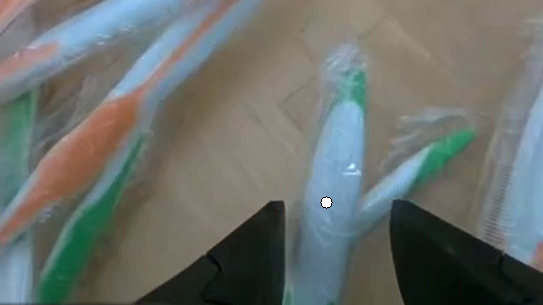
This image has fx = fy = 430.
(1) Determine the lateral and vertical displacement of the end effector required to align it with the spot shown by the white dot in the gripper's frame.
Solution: Move 0.1 inches left and 0.1 inches up.
